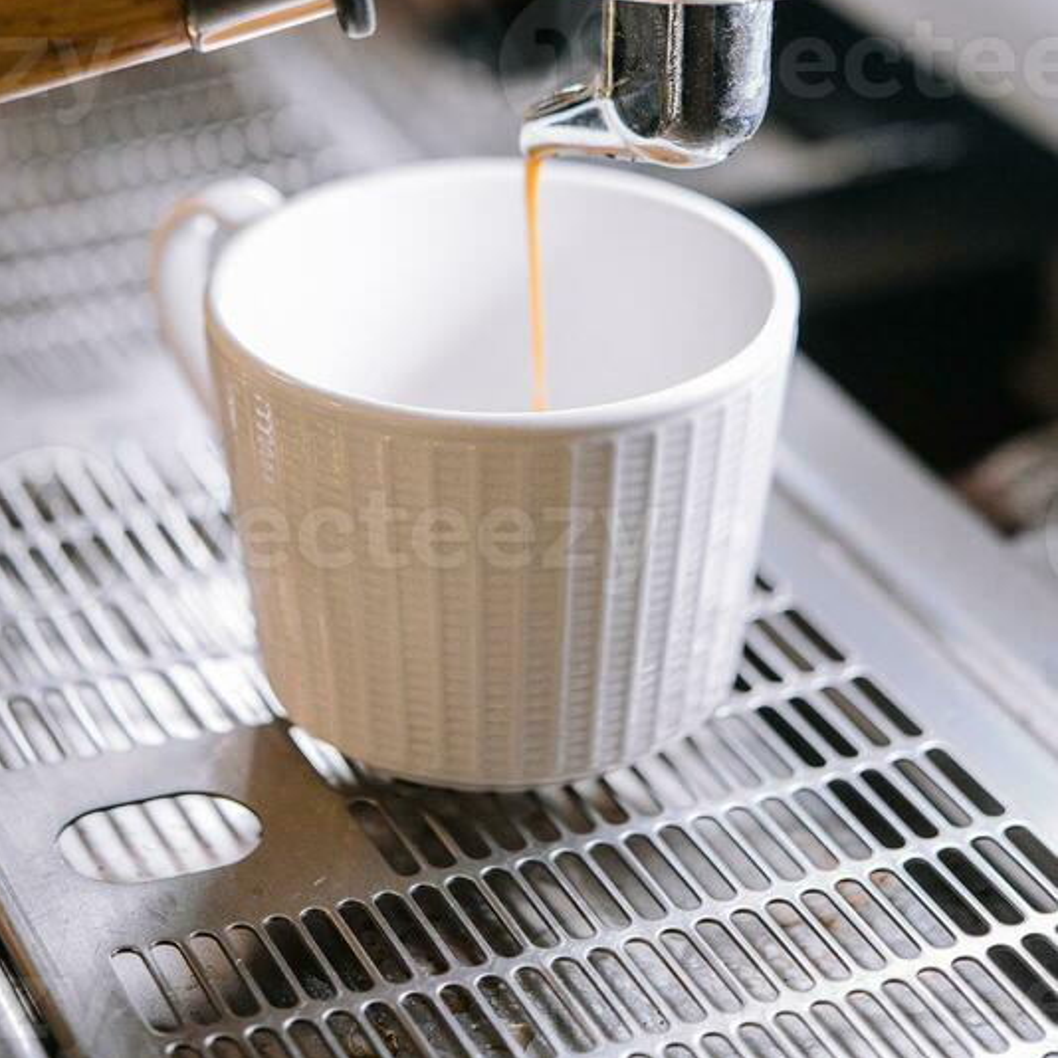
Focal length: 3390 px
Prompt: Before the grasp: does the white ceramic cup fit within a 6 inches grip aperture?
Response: yes

